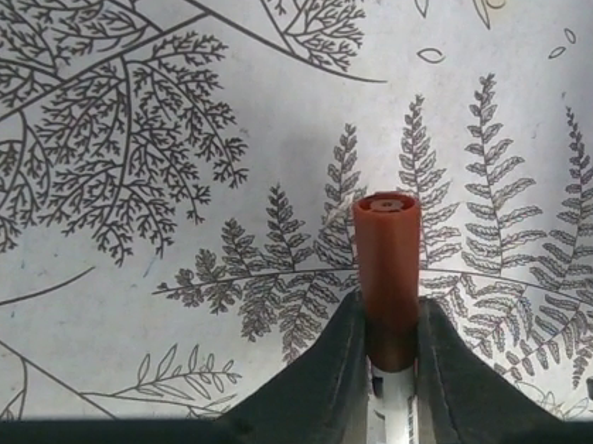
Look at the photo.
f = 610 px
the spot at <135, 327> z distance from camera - 13.5 centimeters
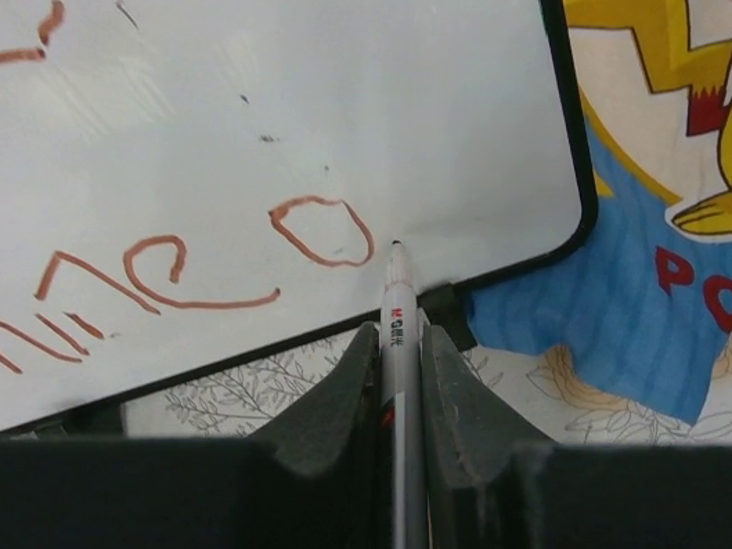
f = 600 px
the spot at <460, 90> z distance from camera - 17.7 centimeters
